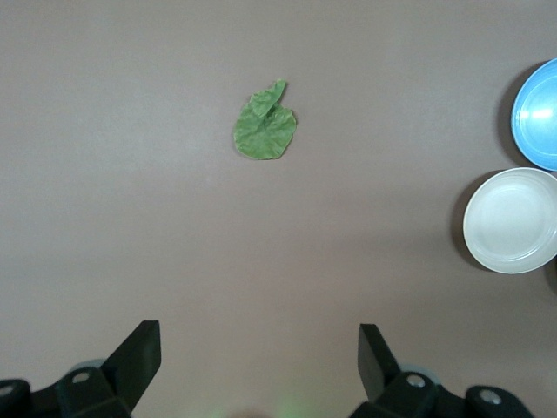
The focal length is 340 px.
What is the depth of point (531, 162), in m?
0.593
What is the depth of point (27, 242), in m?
0.661
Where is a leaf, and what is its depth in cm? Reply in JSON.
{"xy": [265, 125], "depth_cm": 61.4}
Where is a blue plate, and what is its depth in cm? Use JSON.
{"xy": [534, 109], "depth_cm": 59.4}
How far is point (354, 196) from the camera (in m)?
0.635
